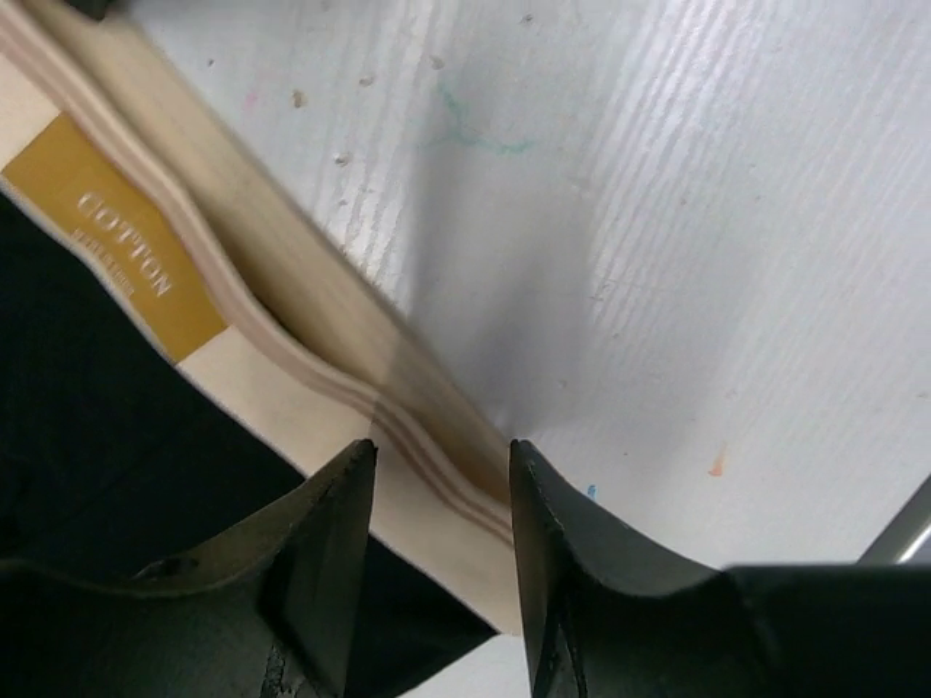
Measured only along the gripper's pointing direction, how far away from the fingertips is the ochre label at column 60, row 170?
Answer:
3.1 cm
How far should you strafe to line up with the black cloth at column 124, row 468?
Answer:
left 9.1 cm
how much left or right till im lined up with the ochre label
Answer:
left 8.2 cm
